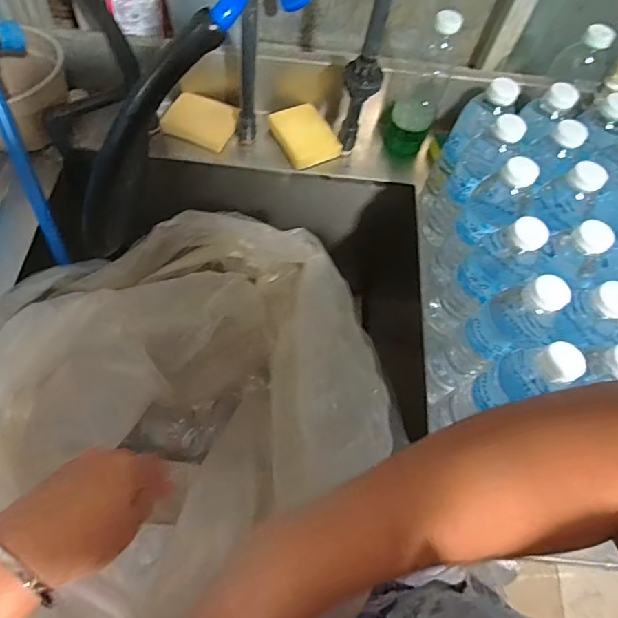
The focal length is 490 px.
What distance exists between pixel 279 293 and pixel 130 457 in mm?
307

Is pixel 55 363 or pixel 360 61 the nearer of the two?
pixel 55 363

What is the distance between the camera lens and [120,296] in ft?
1.423

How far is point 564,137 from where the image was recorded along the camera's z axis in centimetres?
52.6

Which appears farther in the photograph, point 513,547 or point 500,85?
point 500,85

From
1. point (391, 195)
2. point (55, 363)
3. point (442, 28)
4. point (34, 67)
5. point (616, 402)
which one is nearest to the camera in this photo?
point (616, 402)

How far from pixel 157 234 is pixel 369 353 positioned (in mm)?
320

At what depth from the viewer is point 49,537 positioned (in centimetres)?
25.8

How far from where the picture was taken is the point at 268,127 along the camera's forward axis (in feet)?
2.434

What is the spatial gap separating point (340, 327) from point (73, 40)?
541 mm

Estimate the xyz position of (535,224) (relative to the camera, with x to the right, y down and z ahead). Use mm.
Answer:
(205, -79, 457)

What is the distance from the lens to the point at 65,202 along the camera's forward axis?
69.4 cm

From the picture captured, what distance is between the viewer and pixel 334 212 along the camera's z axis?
2.530ft

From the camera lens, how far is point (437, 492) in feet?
0.851

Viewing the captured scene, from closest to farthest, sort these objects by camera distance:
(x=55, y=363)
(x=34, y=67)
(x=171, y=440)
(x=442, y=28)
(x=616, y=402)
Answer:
(x=616, y=402)
(x=55, y=363)
(x=171, y=440)
(x=442, y=28)
(x=34, y=67)

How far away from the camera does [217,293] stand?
57.8 centimetres

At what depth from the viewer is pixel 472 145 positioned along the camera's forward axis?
58.6 centimetres

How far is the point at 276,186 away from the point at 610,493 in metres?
0.608

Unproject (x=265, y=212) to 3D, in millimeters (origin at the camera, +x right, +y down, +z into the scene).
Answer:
(-72, -161, 797)

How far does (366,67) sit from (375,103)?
166mm

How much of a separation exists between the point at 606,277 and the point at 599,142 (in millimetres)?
186

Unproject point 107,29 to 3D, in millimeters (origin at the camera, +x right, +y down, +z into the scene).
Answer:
(-276, -384, 635)

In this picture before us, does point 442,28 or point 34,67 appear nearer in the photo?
point 442,28
